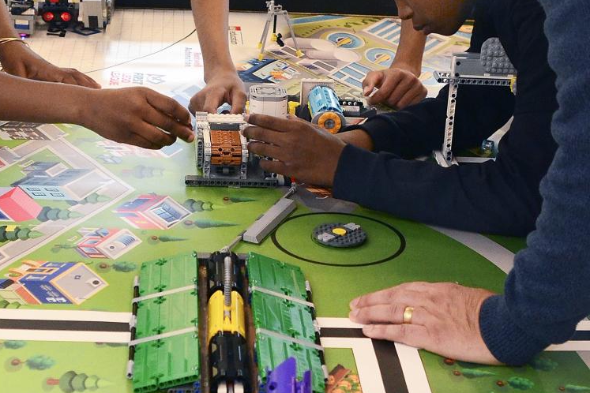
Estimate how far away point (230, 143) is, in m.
1.561
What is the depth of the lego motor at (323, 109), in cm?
171.1
